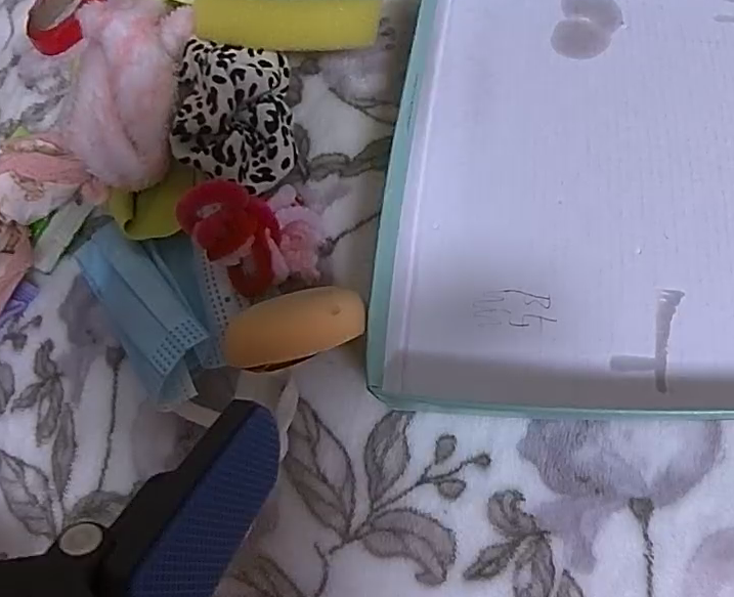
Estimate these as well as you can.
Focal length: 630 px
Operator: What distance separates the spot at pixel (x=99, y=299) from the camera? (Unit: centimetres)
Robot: It's roughly 25.6 centimetres from the lens.
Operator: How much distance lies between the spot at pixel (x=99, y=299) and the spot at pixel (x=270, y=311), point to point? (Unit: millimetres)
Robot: About 102 millimetres.
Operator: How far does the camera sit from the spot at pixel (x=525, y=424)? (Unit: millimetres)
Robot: Roughly 208 millimetres.
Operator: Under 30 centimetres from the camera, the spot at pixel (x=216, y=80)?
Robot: Yes
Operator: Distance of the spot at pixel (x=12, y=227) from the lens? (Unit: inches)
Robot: Its depth is about 9.2 inches.
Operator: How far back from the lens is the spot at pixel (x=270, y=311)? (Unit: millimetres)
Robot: The depth is 201 millimetres.
